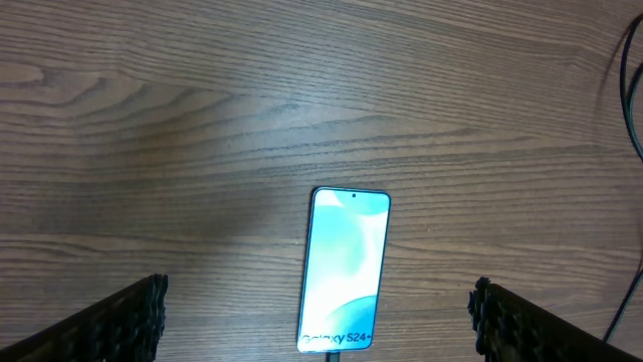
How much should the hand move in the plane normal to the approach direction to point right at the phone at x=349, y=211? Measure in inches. Right 1.0 in, down 3.3 in.
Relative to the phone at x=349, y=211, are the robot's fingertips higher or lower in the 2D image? Lower.
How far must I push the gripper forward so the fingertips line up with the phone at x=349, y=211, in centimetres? 18.5 cm.
